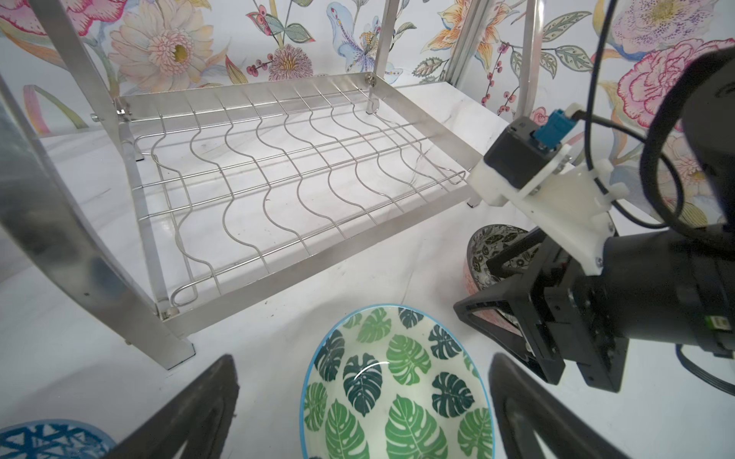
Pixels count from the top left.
[request] whats the distance to the dish rack seen at x=281, y=174 from the gripper fingers
[reply] 299 mm
